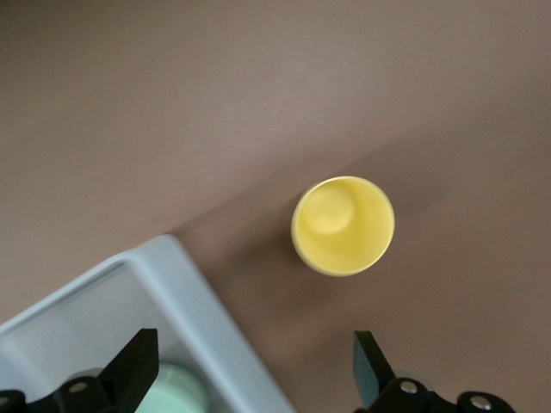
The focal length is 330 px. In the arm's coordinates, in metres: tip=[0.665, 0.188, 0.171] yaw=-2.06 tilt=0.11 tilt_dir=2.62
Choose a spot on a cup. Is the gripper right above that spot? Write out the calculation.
Cup: pixel (343, 225)
Spot straight below the gripper: (268, 234)
Offset right in the image ≈ 0.076 m
Offset up in the image ≈ 0.010 m
Image right, in the arm's axes = (cos(yaw), sin(yaw)) = (cos(-2.06), sin(-2.06)) = (-0.470, -0.883)
Image up, in the arm's axes = (-sin(yaw), cos(yaw)) = (0.883, -0.470)
Move = offset right · image right + offset up · image up = 0.076 · (-0.470, -0.883) + 0.010 · (0.883, -0.470) = (-0.027, -0.072) m
Target = tip + move = (0.665, 0.188) + (-0.027, -0.072) = (0.638, 0.116) m
Length of the move = √((-0.027)² + (-0.072)²) = 0.077 m
Lined up (within 0.02 m)? 0.077 ≥ 0.02, so no
